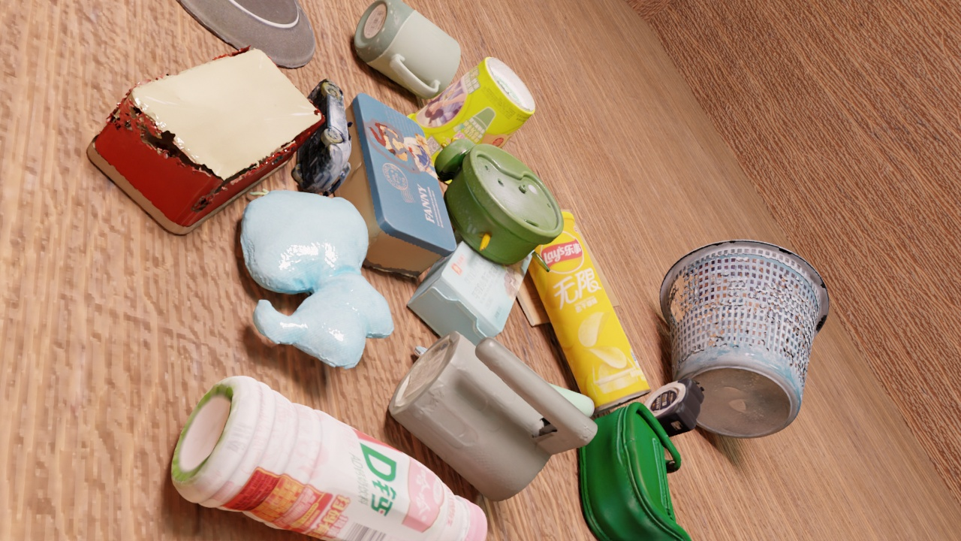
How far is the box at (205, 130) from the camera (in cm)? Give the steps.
Edges: (133, 200), (275, 64)
Actual size ≈ 14.3 cm
Size in pixels = √((275 - 133)² + (200 - 64)²) = 197 px
Focal length ≈ 690 px
Distance = focal length · actual size / size in pixels = 690 · 14.3 / 197 = 50.1 cm
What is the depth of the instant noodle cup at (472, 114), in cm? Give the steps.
Edges: (429, 150), (522, 81)
Actual size ≈ 13.3 cm
Size in pixels = √((522 - 429)² + (150 - 81)²) = 116 px
Distance = focal length · actual size / size in pixels = 690 · 13.3 / 116 = 79.1 cm
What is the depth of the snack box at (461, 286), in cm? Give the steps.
Edges: (407, 306), (531, 254)
Actual size ≈ 13.0 cm
Size in pixels = √((531 - 407)² + (306 - 254)²) = 134 px
Distance = focal length · actual size / size in pixels = 690 · 13.0 / 134 = 66.9 cm
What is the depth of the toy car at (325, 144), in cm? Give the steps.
Edges: (337, 85), (313, 193)
Actual size ≈ 9.8 cm
Size in pixels = √((337 - 313)² + (193 - 85)²) = 111 px
Distance = focal length · actual size / size in pixels = 690 · 9.8 / 111 = 60.9 cm
